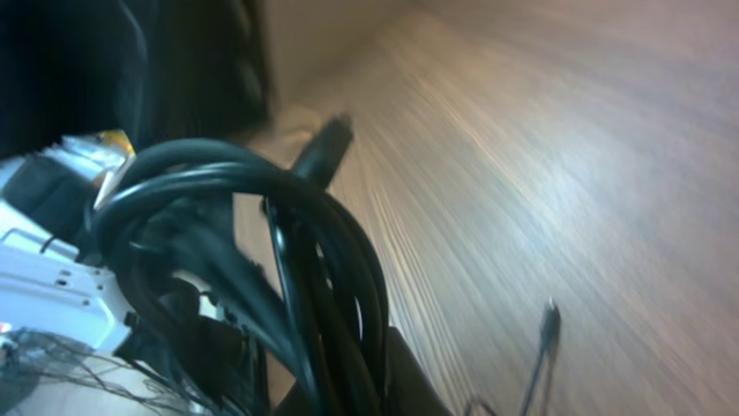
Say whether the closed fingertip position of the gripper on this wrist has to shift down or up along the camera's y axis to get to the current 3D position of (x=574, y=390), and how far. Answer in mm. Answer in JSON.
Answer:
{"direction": "down", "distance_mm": 95}

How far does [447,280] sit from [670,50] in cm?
30.6

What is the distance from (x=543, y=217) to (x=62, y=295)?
434 millimetres

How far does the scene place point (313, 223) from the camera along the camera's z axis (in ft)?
0.25

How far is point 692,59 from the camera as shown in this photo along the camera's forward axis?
336 millimetres

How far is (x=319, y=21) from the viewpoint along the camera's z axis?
731mm

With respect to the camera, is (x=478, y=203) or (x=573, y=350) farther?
(x=478, y=203)

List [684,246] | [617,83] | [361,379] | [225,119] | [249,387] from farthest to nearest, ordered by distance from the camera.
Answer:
[249,387]
[617,83]
[684,246]
[225,119]
[361,379]

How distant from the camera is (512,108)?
437mm

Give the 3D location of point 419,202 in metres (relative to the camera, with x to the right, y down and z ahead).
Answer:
(0.064, -0.005, 0.446)

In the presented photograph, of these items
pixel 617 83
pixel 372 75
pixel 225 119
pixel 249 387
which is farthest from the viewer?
pixel 372 75

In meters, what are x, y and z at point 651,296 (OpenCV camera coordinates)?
(0.204, 0.064, 0.264)

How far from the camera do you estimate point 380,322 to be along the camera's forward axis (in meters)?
0.08

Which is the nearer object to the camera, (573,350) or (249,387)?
(573,350)

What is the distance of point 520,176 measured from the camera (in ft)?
1.25

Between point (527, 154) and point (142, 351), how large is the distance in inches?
17.15

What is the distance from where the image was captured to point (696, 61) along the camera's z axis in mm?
333

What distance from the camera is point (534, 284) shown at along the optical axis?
31.7cm

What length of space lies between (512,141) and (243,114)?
13.83 inches

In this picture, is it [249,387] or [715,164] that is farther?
[249,387]

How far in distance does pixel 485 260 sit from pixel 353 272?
0.30 metres

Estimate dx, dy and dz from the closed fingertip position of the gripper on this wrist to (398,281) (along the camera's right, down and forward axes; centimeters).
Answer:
(3.6, 4.5, 30.9)

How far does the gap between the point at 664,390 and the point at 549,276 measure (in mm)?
103

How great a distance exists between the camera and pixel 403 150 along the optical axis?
51.4 cm

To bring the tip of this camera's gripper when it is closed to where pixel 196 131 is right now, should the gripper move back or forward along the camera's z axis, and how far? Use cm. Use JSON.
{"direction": "forward", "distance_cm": 2.6}

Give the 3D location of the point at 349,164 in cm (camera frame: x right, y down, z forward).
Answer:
(-2.5, -6.5, 57.7)

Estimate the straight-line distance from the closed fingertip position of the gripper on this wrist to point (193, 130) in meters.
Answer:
0.09
